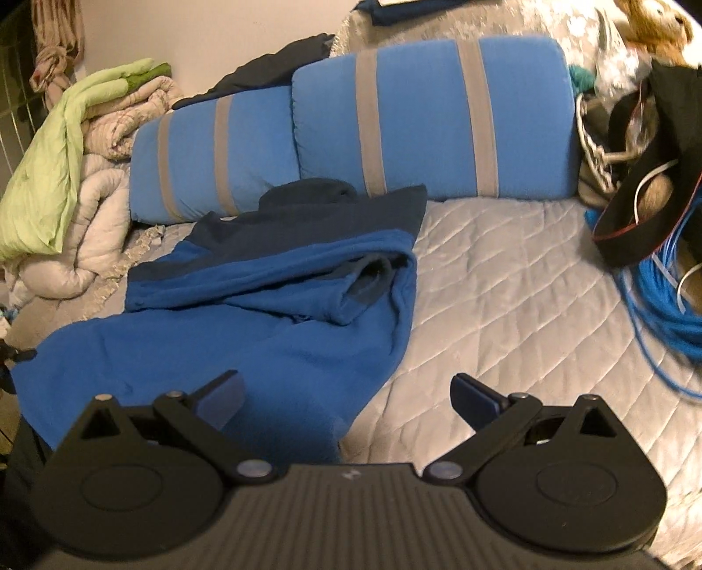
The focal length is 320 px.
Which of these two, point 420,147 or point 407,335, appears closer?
point 407,335

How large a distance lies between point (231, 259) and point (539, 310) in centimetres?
44.6

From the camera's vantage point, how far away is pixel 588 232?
0.405m

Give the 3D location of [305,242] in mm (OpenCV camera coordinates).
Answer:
(-66, -83, 491)

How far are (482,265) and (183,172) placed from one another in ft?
2.418

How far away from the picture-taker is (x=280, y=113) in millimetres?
644

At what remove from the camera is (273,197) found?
66.4cm

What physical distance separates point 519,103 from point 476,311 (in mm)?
393

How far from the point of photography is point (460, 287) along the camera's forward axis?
0.386 metres

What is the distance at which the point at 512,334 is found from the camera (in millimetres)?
309

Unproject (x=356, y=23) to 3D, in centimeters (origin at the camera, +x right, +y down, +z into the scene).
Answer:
(1.5, -62.4, 55.0)

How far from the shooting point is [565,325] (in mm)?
297

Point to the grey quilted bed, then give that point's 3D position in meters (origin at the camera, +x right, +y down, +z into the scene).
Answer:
[505,279], at (0.193, -0.022, 0.374)

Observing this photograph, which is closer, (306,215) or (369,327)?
(369,327)

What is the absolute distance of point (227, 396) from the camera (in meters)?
0.108

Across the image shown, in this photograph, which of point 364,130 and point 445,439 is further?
point 364,130

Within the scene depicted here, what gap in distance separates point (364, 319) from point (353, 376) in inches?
3.30

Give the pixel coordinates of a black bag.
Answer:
(635, 193)

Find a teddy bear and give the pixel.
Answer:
(653,22)

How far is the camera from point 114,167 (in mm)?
759
